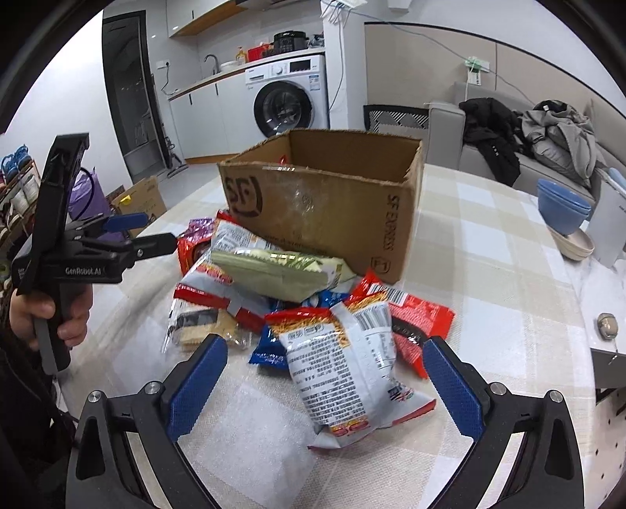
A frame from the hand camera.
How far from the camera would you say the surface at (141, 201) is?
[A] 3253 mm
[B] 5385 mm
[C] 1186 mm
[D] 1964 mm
[C]
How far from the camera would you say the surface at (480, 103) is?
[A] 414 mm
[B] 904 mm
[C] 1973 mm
[B]
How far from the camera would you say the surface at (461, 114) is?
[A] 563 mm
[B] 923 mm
[B]
